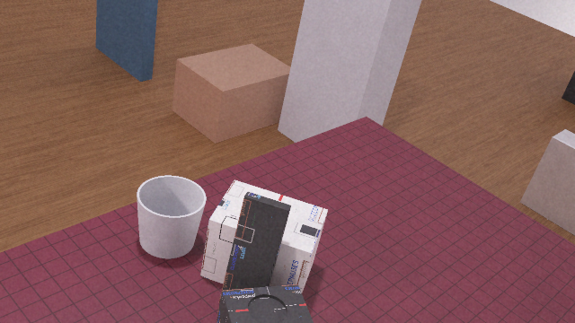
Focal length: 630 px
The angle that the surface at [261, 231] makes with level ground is 78 degrees.
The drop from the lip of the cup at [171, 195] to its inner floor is 5.6 cm.
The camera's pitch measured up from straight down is 57 degrees.
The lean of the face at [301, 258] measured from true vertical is 0 degrees.
